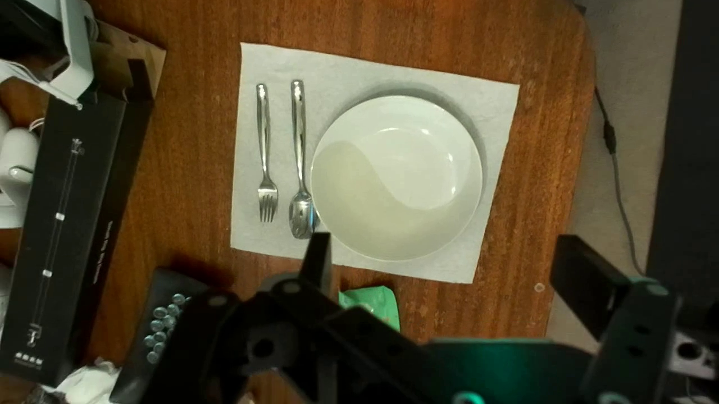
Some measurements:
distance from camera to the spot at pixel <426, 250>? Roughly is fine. 55 centimeters
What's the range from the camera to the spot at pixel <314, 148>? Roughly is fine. 54 centimeters
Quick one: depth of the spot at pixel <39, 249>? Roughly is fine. 51 centimeters
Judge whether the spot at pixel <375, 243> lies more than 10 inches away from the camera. yes
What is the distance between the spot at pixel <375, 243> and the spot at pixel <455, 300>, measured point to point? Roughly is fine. 15 centimeters
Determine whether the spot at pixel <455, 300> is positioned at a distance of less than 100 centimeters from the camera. yes
